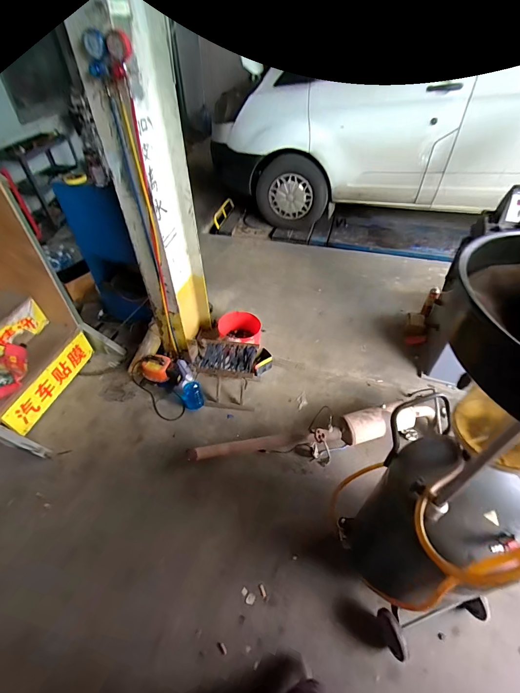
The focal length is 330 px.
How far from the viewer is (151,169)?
146.9 centimetres

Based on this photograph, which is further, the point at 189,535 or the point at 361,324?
the point at 361,324

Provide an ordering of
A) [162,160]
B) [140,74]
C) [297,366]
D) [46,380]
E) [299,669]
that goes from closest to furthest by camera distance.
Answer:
[299,669] → [140,74] → [162,160] → [46,380] → [297,366]

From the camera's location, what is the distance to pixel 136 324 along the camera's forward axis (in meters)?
2.149

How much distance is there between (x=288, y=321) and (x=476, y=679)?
73.63 inches

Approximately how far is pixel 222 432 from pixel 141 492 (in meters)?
0.483

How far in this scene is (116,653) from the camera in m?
1.159

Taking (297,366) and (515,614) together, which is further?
(297,366)

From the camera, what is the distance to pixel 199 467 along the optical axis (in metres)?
1.572

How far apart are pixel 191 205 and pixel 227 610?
1.819 metres

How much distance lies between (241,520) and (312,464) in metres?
0.417

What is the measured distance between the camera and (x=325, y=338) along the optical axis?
90.11 inches

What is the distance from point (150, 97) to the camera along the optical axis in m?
1.377

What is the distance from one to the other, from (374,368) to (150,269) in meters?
1.436

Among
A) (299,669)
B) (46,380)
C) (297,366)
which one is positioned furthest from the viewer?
(297,366)

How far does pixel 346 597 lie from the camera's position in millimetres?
1230

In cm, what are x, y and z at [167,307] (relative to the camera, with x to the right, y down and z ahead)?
(-49.1, -20.5, 172.1)

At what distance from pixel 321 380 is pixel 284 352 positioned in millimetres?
310

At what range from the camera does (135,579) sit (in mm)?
1280

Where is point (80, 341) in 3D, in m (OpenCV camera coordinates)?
(-1.081, -0.028, 1.963)

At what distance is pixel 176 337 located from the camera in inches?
73.00

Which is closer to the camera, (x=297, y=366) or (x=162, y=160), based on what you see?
(x=162, y=160)

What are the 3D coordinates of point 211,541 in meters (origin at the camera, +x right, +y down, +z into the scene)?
(-0.206, 0.837, 1.399)
